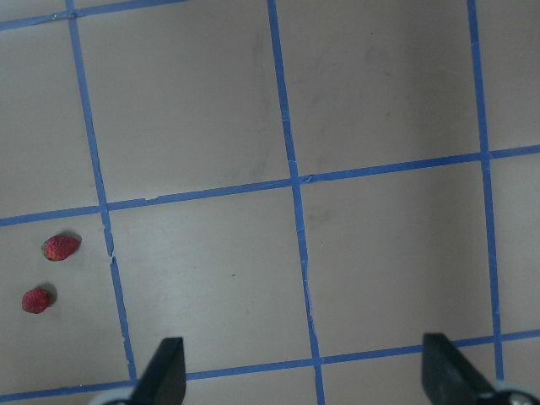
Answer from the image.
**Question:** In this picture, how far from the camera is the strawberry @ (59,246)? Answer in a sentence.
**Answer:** The strawberry @ (59,246) sits 47.5 centimeters from the camera.

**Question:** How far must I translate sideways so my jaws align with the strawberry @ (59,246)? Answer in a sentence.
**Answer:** The left/right displacement of the strawberry @ (59,246) relative to the tool tip is 27.3 centimeters to the left.

